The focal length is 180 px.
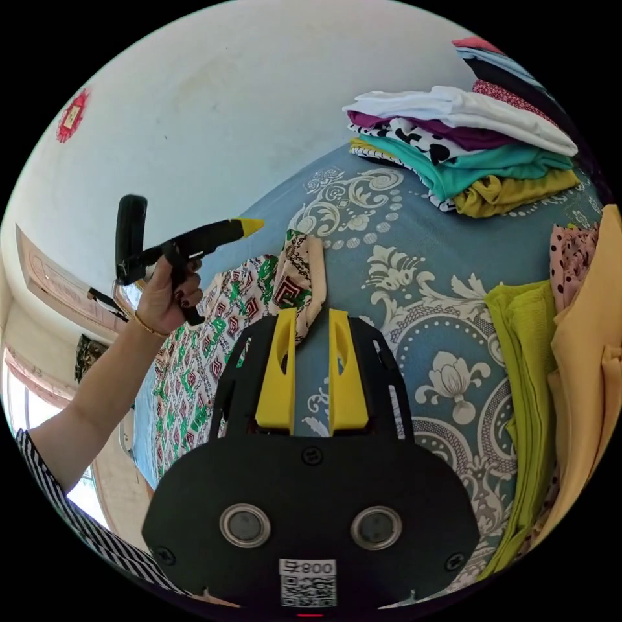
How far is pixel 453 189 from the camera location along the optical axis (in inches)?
4.12

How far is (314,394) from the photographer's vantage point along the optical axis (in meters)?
0.161

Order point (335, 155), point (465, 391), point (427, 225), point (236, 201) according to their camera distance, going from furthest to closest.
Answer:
point (236, 201) > point (335, 155) > point (427, 225) > point (465, 391)

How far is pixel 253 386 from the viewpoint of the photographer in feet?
0.227

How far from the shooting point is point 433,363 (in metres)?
0.115

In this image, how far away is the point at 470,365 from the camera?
0.320ft

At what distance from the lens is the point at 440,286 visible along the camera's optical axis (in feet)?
0.435

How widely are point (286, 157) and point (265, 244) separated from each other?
326 millimetres

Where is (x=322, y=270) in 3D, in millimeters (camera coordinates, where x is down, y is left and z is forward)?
(-55, -13, 212)

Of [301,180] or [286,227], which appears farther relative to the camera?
[301,180]

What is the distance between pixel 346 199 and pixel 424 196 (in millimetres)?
123

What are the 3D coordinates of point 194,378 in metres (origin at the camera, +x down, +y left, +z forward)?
(0.124, 0.233, 0.304)

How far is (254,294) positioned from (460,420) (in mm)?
295

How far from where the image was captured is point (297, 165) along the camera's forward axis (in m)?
0.424

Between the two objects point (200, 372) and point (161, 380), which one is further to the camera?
point (161, 380)

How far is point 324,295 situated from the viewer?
0.194 meters

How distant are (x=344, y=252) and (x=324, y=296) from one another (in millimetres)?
64

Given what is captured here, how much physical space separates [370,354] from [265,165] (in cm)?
59.0

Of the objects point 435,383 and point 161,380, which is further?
point 161,380

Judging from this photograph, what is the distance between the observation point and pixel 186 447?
246 millimetres

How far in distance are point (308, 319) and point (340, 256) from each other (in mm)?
89

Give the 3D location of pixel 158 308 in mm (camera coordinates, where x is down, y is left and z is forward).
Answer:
(-10, 192, 180)

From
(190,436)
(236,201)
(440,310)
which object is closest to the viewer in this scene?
(440,310)
